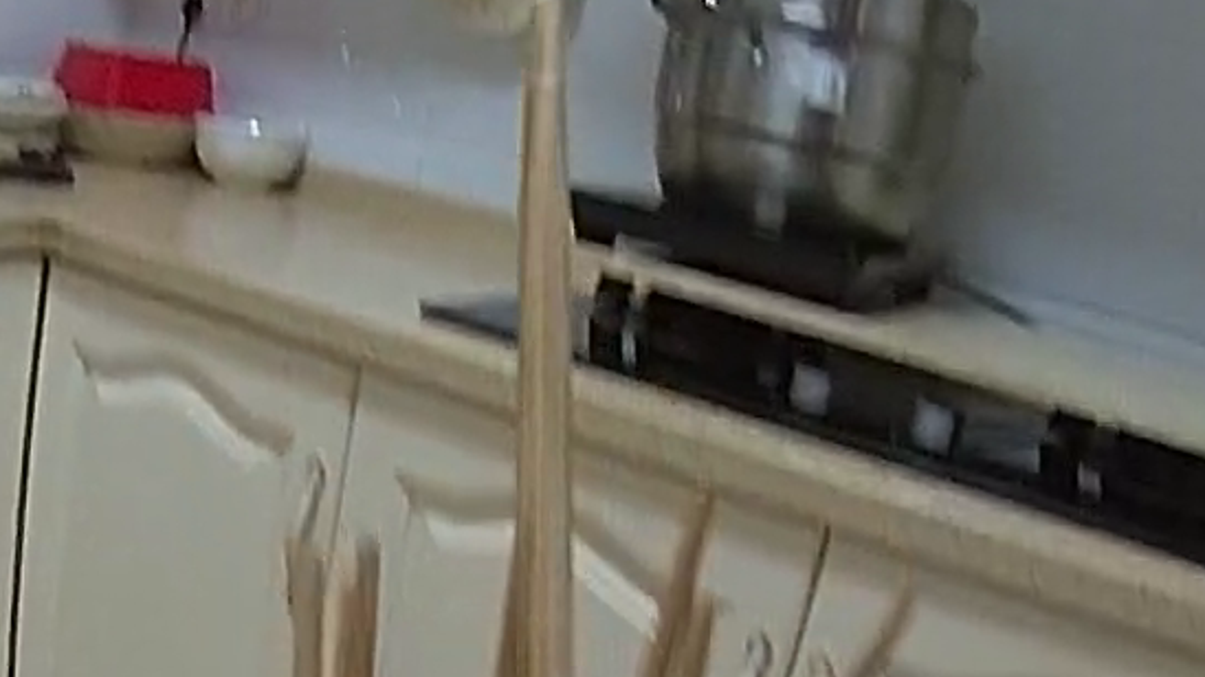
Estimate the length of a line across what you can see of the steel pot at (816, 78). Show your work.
Physical size ≈ 26.7 cm
Edges: (658, 74), (960, 106)
Size in the image = √((960 - 658)² + (106 - 74)²) = 304 px
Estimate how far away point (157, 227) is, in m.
1.343
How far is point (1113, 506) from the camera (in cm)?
94.1
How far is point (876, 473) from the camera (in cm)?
91.4
